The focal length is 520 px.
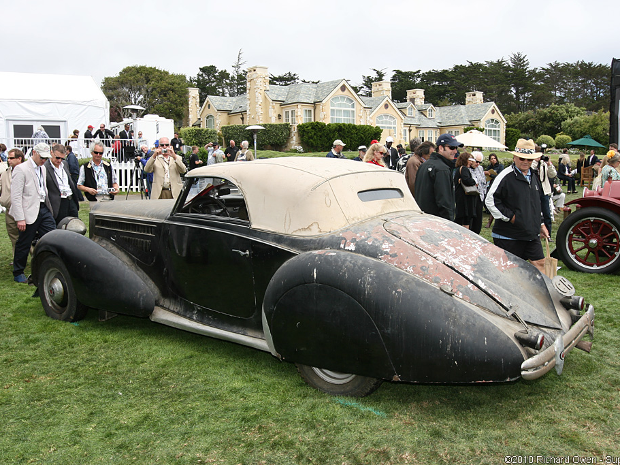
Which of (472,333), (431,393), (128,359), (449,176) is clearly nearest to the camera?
(472,333)

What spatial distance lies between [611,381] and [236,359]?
296cm

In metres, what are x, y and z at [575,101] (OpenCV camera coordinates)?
(39.57, -19.48, 76.38)

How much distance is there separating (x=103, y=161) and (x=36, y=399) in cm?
687

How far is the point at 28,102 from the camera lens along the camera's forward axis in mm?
21744

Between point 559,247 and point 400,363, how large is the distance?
559cm

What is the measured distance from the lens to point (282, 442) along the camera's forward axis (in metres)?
3.10

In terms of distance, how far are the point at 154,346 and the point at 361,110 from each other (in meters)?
45.3

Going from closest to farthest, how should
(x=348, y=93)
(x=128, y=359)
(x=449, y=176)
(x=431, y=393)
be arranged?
1. (x=431, y=393)
2. (x=128, y=359)
3. (x=449, y=176)
4. (x=348, y=93)

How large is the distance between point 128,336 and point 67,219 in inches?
66.3

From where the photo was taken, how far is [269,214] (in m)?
4.00

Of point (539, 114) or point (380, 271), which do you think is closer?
point (380, 271)

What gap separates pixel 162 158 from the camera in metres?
10.8

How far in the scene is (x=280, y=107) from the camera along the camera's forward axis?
46779 mm

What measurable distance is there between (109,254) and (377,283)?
2940 mm

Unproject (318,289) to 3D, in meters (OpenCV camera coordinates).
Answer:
(0.05, 0.38, 3.40)

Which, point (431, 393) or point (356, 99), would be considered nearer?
point (431, 393)

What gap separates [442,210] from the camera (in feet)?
20.9

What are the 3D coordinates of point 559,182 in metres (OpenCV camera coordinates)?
(9.32, -1.85, 19.12)

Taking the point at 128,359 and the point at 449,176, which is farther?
the point at 449,176

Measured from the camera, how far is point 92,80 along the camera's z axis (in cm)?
2410

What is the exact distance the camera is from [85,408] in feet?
11.8

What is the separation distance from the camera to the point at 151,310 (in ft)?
15.5
